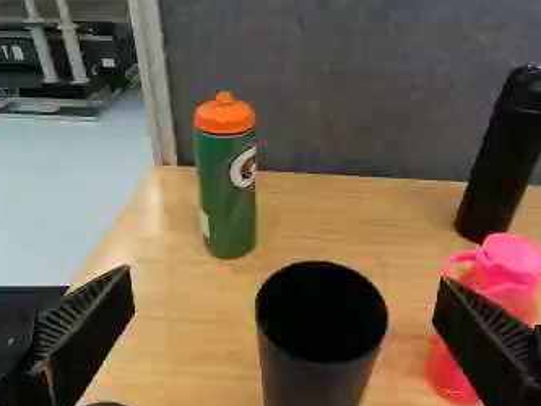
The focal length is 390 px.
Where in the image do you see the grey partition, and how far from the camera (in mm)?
(398, 17), 598 mm

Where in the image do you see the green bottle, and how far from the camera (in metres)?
[228,197], 0.479 metres

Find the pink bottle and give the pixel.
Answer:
(499, 278)

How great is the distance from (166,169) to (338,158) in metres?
0.331

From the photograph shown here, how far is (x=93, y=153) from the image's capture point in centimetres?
226.3

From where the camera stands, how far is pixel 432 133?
2.290ft

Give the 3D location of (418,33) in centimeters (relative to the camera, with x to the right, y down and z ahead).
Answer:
(23.8, -27.3, 60.8)

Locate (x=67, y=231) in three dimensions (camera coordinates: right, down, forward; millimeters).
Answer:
(-866, 120, 1693)

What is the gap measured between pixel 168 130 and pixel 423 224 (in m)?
0.475

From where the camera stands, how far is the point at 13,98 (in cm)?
291.1

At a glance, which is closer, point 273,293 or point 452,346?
point 452,346

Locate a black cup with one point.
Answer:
(317,358)

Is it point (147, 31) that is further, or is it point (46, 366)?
point (147, 31)

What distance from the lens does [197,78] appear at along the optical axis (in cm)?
67.7

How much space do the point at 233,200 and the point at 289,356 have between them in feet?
0.909

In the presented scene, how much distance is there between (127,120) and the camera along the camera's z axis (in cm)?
264.5

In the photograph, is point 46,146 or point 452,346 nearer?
point 452,346

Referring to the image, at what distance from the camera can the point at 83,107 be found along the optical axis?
9.104 ft

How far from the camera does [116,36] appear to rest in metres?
2.378

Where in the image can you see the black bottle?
(507, 155)

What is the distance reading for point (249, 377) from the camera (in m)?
0.396

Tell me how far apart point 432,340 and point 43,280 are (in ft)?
4.829
